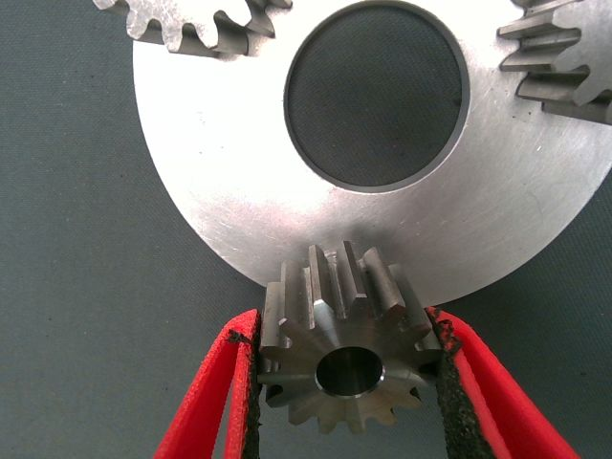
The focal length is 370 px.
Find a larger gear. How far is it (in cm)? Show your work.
Location: (343, 353)
Edges: (262, 332), (439, 344)
Span in the image = √((439 - 262)² + (344 - 332)²) = 177 px
Real span ≈ 3.9 cm
Distance from the camera = focal length · real span / span in the image = 370 · 3.9 / 177 = 8.2 cm
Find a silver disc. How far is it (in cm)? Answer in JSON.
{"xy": [229, 182], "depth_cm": 11.6}
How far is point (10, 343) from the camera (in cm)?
16.1
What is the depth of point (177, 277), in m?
0.141
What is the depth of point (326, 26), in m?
0.104
